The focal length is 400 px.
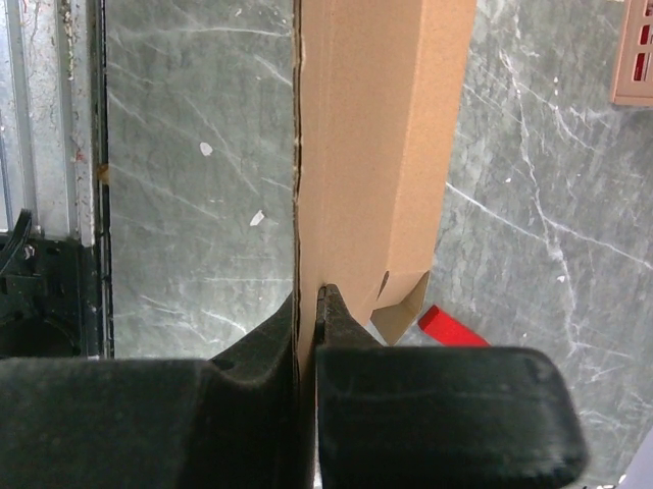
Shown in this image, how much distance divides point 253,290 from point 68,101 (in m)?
0.209

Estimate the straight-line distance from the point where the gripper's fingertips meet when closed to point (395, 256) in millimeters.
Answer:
98

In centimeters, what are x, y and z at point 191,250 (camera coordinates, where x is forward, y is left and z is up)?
(35.1, 12.5, -0.7)

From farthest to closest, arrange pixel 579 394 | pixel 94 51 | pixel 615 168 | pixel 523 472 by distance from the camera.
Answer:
pixel 579 394
pixel 615 168
pixel 94 51
pixel 523 472

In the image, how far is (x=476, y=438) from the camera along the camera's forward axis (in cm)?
3.0

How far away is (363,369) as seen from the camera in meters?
0.034

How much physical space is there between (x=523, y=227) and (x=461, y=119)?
13.3 cm

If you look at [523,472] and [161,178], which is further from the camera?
[161,178]

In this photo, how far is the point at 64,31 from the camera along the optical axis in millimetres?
275

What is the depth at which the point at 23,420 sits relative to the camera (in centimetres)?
3.1

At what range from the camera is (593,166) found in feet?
1.272

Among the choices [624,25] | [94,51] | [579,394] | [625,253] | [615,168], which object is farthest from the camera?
[579,394]

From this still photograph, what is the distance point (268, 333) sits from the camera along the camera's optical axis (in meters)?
0.094

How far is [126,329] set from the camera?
14.52 inches

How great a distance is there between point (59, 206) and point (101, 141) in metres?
0.065

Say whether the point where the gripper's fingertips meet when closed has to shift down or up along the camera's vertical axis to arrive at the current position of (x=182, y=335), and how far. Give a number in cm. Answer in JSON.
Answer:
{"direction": "down", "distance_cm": 7.3}

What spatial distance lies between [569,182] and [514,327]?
6.61 inches

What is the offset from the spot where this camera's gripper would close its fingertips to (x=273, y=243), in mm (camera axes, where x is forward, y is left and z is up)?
(212, 51, 15)

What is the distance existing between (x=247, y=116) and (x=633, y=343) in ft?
1.727

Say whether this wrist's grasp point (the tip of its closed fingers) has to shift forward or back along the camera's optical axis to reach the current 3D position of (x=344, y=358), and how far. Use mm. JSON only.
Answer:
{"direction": "back", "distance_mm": 113}

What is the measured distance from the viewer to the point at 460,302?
0.423 metres

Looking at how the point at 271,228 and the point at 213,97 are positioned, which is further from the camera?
the point at 271,228

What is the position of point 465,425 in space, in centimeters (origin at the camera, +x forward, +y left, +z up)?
(3.1, -1.0, -1.4)

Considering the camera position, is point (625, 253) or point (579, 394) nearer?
point (625, 253)

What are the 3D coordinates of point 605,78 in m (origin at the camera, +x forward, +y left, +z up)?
(0.355, -0.243, 0.146)

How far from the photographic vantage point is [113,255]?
34.0cm

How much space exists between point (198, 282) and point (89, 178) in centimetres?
12.2
